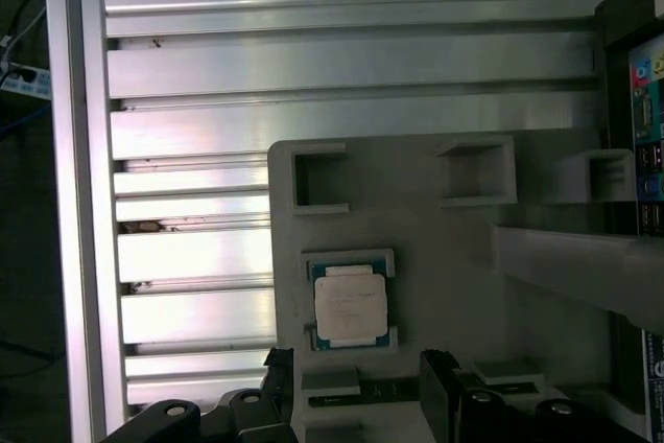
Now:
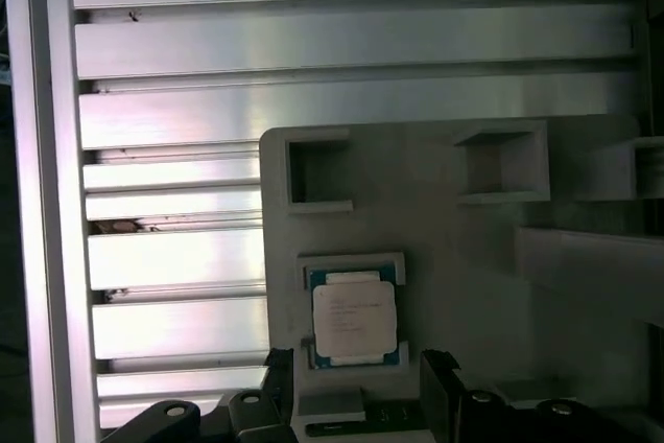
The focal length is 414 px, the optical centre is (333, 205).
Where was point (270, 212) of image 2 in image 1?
[277, 214]
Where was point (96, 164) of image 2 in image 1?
[124, 172]
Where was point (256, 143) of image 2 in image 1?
[264, 154]
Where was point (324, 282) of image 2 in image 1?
[324, 275]
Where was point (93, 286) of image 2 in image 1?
[122, 279]
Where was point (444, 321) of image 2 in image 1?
[429, 309]
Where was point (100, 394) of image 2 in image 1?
[128, 374]
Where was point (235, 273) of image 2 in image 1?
[246, 267]
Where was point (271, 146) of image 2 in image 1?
[279, 157]
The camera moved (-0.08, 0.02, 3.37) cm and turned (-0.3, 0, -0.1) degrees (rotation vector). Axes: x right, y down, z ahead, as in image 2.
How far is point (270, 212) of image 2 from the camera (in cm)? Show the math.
In image 1: (277, 214)
Lens distortion: small
Corrected for the turn = (277, 214) rotated by (0.3, 0, 0.1) degrees = (277, 212)
Parallax in x = 277 − 270 = 7 px, too small to triangulate
Depth ≈ 22.9 cm
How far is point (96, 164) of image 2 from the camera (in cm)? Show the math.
In image 1: (124, 172)
Lens distortion: small
Corrected for the turn = (124, 172) rotated by (0.3, 0, 0.1) degrees = (124, 169)
Parallax in x = 124 − 96 = 28 px
Pixels from centre = 124 − 333 = -209 px
Depth = (focal length × move right − pixels from centre × move ahead) / parallax = (414 × (-0.08) − (-209) × 3.37) / 28 = (-33.12 − (-704.33)) / 28 = 671.21 / 28 = 24.0 cm
